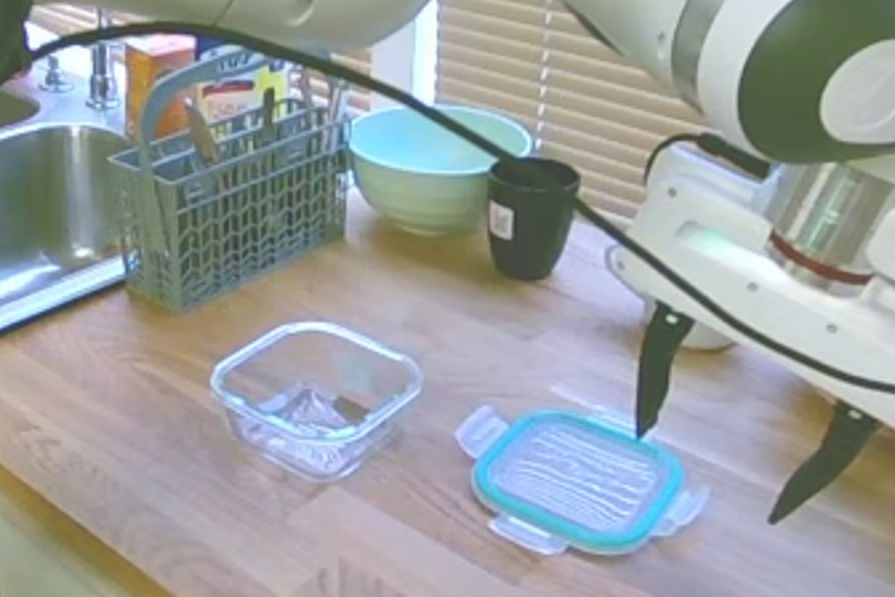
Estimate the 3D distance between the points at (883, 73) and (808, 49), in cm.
3.4
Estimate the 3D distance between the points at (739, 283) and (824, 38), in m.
0.193
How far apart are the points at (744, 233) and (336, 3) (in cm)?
32.4
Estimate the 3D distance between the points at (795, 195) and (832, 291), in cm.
6.2
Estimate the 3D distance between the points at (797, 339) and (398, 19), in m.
0.330
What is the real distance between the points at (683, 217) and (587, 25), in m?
0.125
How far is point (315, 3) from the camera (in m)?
0.313
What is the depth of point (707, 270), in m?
0.568
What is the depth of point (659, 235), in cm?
58.1
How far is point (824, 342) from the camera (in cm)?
53.7
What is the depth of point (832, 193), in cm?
48.6
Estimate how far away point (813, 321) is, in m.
0.538
